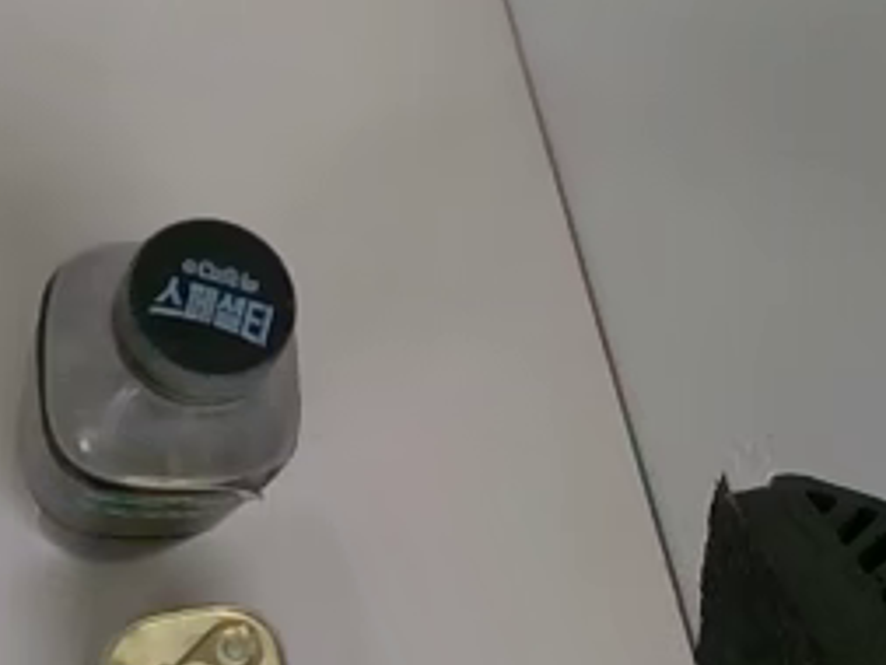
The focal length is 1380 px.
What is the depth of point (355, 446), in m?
0.49
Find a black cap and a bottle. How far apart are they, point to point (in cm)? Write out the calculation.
Black cap: at (208, 309), depth ≈ 30.5 cm
Bottle: at (162, 383), depth ≈ 30.7 cm
Difference in the image plane ≈ 1.9 cm
Depth difference = 30.7 - 30.5 = 0.2 cm
Total distance = sqrt(difference in the image plane^2 + depth difference^2) = sqrt(1.9^2 + 0.2^2) = 1.9 cm
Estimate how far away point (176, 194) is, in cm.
49.2
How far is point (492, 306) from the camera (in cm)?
51.8
